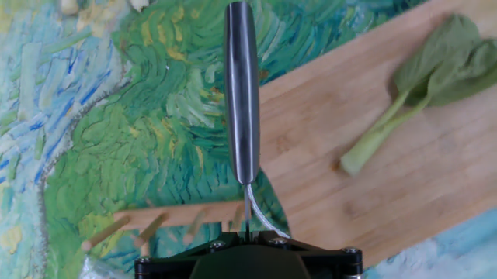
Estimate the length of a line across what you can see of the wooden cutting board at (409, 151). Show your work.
Physical size ≈ 22.4 cm
Edge pixels: (356, 38), (446, 229)
Size in the image = √((446 - 356)² + (229 - 38)²) = 211 px
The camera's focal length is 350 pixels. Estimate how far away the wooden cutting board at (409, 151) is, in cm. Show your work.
Depth = focal length · physical size / size in the image = 350 · 22.4 / 211 = 37.2 cm
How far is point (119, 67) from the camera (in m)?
0.39
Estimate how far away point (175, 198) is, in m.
0.39
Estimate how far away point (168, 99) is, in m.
0.39
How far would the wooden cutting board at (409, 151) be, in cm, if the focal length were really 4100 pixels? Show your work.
Depth = focal length · physical size / size in the image = 4100 · 22.4 / 211 = 435.3 cm
